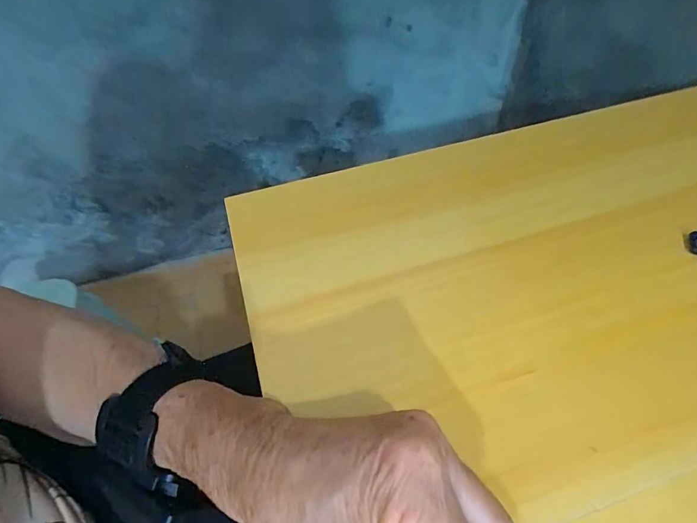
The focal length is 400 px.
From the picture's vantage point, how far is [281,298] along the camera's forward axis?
280 millimetres

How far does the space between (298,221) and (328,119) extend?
0.591 metres

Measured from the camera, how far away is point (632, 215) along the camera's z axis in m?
0.317

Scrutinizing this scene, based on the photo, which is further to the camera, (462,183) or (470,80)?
(470,80)

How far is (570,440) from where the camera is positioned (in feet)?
0.701

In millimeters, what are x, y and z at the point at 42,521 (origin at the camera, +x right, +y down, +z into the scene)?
(-172, 147, 226)

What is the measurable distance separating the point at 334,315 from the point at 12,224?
89.3 cm

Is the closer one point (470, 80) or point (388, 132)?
point (470, 80)

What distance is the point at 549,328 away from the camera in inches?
10.06

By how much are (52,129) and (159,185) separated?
20.5cm

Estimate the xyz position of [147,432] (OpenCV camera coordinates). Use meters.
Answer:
(-0.098, 0.083, 0.195)

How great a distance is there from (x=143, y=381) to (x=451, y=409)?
167mm

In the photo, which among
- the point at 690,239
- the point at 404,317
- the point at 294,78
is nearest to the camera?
the point at 404,317

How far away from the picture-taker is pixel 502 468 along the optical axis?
0.206 meters

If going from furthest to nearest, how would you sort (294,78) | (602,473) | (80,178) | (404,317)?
(80,178) → (294,78) → (404,317) → (602,473)

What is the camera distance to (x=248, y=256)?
0.315 m

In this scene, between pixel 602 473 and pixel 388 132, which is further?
pixel 388 132

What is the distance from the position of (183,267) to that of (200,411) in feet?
2.880

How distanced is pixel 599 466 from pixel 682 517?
0.036 metres

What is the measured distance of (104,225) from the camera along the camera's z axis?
2.935 feet

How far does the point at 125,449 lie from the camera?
7.76 inches

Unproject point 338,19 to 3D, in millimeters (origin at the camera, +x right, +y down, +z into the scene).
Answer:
(-13, -326, 546)

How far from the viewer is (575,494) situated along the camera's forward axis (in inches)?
7.77
